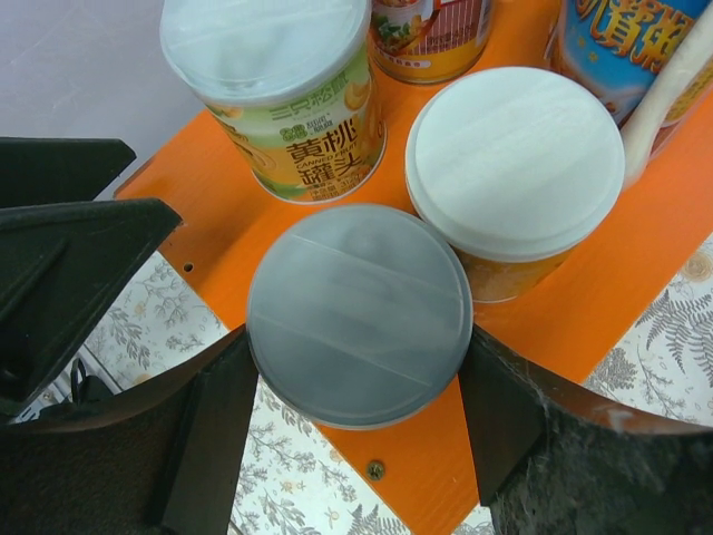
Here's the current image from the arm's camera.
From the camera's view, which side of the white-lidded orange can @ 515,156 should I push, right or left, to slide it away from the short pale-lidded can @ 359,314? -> left
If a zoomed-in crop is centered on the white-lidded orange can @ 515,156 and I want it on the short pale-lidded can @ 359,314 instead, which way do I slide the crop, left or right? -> left
